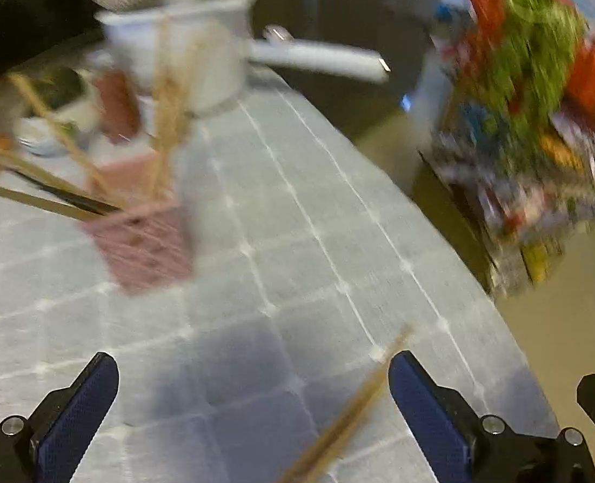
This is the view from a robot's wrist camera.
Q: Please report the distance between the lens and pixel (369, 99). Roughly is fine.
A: Close to 37 inches.
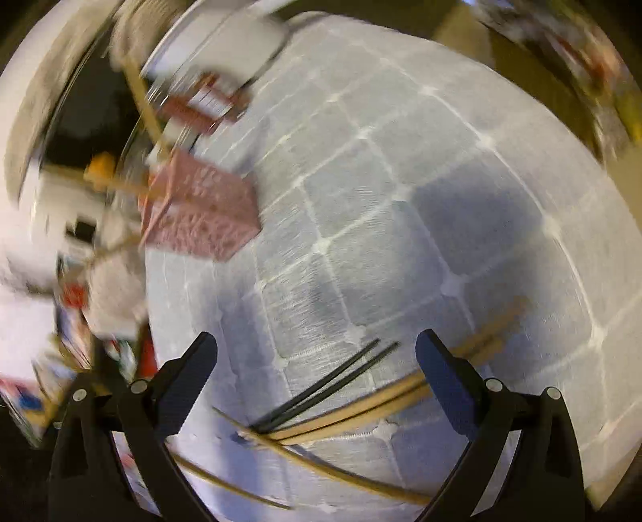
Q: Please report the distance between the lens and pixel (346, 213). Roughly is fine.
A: Close to 7 inches.
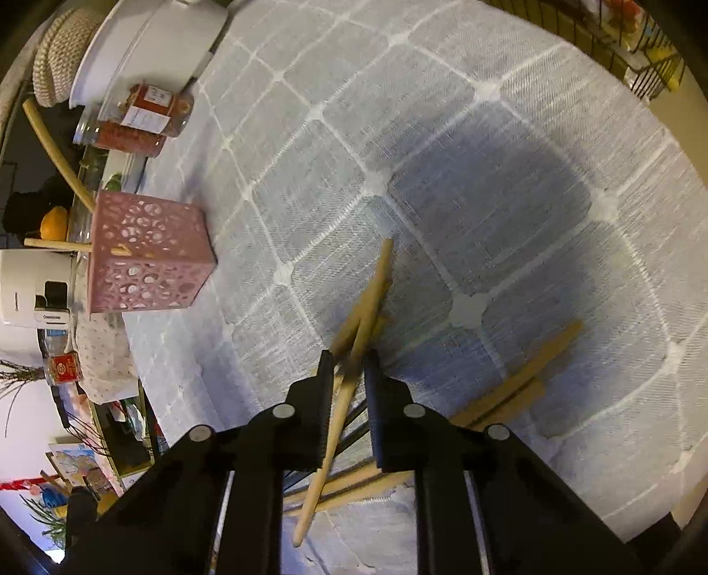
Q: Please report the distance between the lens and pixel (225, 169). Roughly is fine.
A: Close to 7 inches.
